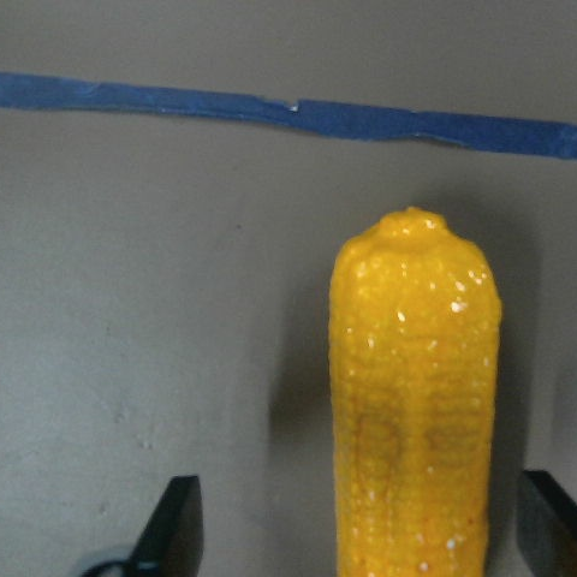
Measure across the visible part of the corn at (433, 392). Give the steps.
True size ≈ 3.8 cm
Edges: (332, 392), (493, 392)
Apparent size = 493 − 332 = 161 px
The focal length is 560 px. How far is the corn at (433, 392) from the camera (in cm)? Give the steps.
Depth = focal length × true size ÷ apparent size = 560 × 3.8 ÷ 161 = 13.2 cm
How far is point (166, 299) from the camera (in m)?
0.159
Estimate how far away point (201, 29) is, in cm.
15.0
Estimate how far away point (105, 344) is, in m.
0.161
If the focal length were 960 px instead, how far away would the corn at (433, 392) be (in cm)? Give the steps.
Depth = focal length × true size ÷ apparent size = 960 × 3.8 ÷ 161 = 22.7 cm
